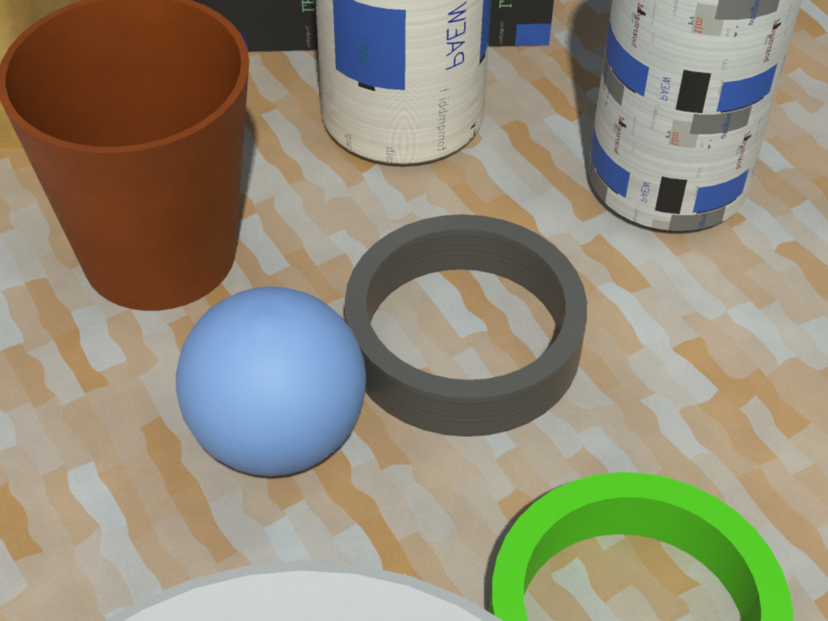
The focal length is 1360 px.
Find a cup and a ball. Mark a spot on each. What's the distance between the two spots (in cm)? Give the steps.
Cup: at (131, 94), depth ~ 54.6 cm
Ball: at (271, 381), depth ~ 44.8 cm
Difference across the image ~ 12.8 cm
Depth difference = 54.6 - 44.8 = 9.8 cm
Straight-line distance = sqrt(difference across the image**2 + depth difference**2) = sqrt(12.8**2 + 9.8**2) = 16.1 cm
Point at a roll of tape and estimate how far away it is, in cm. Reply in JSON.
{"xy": [475, 253], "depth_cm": 55.4}
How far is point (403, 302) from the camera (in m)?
0.55
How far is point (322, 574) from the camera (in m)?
0.36
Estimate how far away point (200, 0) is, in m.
0.63
